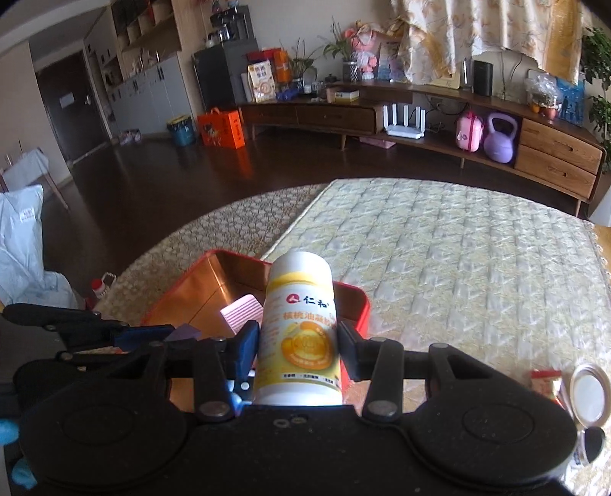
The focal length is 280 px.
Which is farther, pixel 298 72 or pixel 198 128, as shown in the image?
pixel 198 128

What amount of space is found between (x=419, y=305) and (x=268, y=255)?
8.06 inches

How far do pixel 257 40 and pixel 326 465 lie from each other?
265.0 cm

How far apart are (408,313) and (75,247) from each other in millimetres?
2101

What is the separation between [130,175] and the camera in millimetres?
2311

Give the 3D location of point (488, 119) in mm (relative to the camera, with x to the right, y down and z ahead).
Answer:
(992, -738, 1115)

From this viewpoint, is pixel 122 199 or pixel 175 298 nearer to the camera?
pixel 175 298

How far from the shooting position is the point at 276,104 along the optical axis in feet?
5.97

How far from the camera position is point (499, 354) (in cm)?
22.3

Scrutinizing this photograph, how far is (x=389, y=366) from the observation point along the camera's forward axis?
7.7 cm

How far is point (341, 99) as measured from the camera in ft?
5.12

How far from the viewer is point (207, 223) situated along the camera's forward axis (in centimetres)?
47.5

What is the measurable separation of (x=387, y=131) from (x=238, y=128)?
45.99 inches

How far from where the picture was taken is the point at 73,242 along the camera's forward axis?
1604mm

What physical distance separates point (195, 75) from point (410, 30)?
2007 millimetres

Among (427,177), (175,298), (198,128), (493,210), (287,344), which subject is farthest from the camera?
(198,128)

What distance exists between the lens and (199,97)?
7.617 feet

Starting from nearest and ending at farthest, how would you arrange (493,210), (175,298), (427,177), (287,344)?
(287,344) < (175,298) < (493,210) < (427,177)

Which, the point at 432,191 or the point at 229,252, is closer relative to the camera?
the point at 229,252

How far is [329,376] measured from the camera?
0.368ft

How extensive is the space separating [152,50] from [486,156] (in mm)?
3669

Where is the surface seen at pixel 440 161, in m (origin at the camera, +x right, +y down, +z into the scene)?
(0.874, -0.619, 1.546)

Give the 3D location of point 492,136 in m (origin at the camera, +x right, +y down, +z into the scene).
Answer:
(1.006, -0.646, 1.130)
